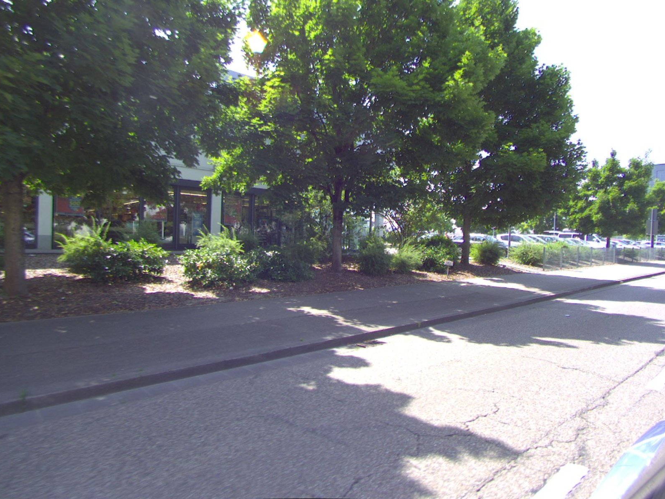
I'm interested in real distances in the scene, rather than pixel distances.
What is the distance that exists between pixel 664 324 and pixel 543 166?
7.25 meters

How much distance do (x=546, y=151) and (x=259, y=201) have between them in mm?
10978

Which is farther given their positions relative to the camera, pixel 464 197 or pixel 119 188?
pixel 464 197

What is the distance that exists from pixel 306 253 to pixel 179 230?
6553 mm

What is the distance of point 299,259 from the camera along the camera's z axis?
44.8 ft

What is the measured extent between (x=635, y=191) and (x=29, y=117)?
35.8 metres

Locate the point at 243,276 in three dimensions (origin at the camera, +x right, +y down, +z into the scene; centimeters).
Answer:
(-221, 64, 1009)

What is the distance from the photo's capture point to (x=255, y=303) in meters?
8.23

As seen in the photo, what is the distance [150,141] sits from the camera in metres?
6.87

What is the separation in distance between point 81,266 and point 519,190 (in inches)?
568

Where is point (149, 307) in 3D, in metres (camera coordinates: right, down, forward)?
(-3.31, 1.01, 7.31)

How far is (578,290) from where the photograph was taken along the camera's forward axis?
45.4 ft

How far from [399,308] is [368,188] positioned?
4.51 m

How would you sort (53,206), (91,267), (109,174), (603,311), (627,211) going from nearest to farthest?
(109,174) < (91,267) < (603,311) < (53,206) < (627,211)

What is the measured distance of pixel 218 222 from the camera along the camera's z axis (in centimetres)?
1796

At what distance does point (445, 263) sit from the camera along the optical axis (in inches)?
635

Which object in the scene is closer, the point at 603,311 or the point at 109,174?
the point at 109,174

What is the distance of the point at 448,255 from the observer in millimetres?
16167

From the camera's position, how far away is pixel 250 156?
9.88 m

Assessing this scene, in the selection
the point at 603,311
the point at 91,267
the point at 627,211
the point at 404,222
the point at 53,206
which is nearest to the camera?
the point at 91,267

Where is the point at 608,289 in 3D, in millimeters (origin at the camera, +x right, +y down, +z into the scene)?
(9262, 1290, 14483)

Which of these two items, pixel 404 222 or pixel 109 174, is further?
pixel 404 222

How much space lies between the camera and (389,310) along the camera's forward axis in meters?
8.46
